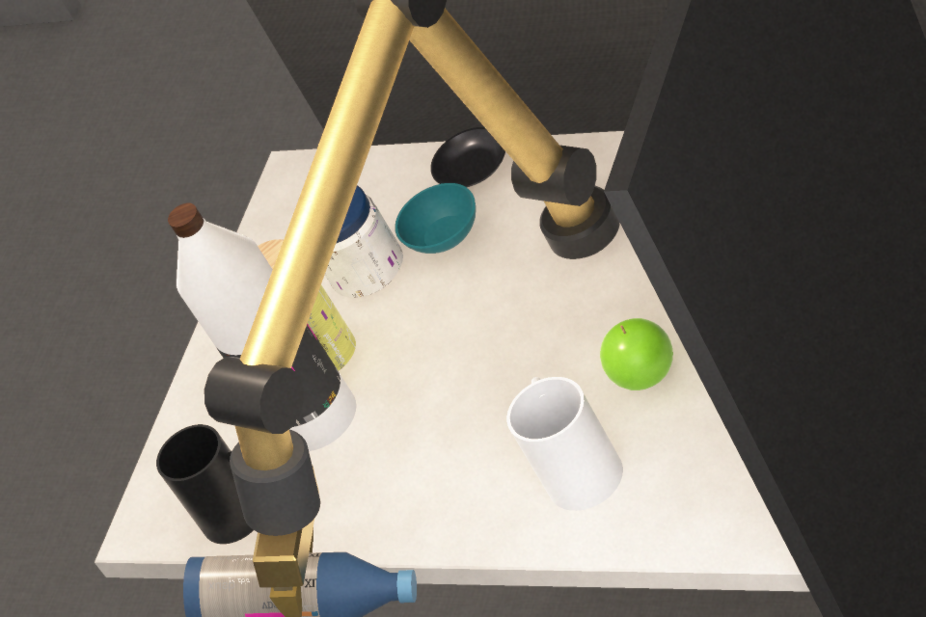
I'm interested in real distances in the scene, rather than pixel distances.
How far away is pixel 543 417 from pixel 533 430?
0.049 ft

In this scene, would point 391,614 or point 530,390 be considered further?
point 391,614

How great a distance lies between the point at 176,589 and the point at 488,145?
1.21 m

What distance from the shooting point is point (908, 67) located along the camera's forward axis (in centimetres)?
286.1

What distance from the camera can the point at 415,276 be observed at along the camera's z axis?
310.5 centimetres

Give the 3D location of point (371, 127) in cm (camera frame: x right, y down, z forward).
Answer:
(-8.2, -16.2, 267.9)

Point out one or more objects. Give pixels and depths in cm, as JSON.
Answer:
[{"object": "mug", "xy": [204, 482], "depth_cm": 288.8}]

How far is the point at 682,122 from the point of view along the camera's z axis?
238.1 cm

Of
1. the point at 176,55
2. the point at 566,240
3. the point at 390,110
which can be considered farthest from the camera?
the point at 176,55

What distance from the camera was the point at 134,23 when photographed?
5.08 m

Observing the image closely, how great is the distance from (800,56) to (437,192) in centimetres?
62.6

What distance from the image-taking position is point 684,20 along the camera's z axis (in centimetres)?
238.9

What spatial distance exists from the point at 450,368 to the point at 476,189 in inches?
9.79

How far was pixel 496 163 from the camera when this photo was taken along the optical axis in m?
3.16

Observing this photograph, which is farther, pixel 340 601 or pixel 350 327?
pixel 350 327

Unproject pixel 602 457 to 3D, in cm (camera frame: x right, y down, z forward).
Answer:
(13.0, 13.9, 277.6)

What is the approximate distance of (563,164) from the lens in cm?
294.8

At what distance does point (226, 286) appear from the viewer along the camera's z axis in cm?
283.2
